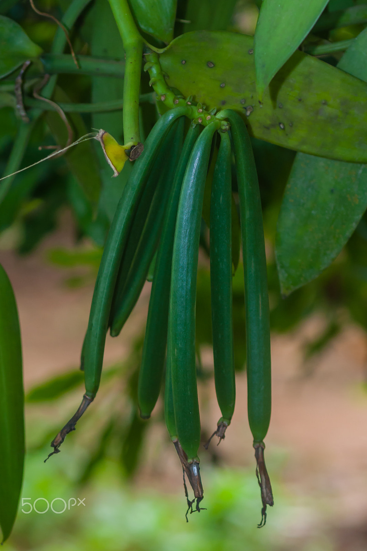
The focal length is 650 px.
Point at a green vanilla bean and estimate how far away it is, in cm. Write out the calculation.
Position in the image: (255, 301)
Edges: (235, 112), (265, 519)
Span in the image = √((265 − 235)² + (519 − 112)²) = 408 px
Physical span ≈ 18.8 cm
Distance from the camera = focal length × physical span ÷ span in the image = 650 × 18.8 ÷ 408 = 30.0 cm
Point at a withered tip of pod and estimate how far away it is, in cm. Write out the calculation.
Position in the image: (263, 481)
Edges: (259, 442), (264, 524)
Span in the image = √((264 − 259)² + (524 − 442)²) = 82 px
Physical span ≈ 3.8 cm
Distance from the camera = focal length × physical span ÷ span in the image = 650 × 3.8 ÷ 82 = 30.1 cm
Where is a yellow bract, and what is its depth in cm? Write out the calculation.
Position in the image: (113, 151)
Edges: (101, 129), (122, 168)
Span in the image = √((122 − 101)² + (168 − 129)²) = 44 px
Physical span ≈ 1.9 cm
Distance from the camera = focal length × physical span ÷ span in the image = 650 × 1.9 ÷ 44 = 28.1 cm
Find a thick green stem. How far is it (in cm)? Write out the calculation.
Position in the image: (132, 92)
Edges: (131, 143), (135, 43)
Span in the image = √((135 − 131)² + (143 − 43)²) = 100 px
Physical span ≈ 4.6 cm
Distance from the camera = focal length × physical span ÷ span in the image = 650 × 4.6 ÷ 100 = 29.9 cm
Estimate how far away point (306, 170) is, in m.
0.352
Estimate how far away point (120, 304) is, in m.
0.336
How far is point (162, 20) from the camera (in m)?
0.330
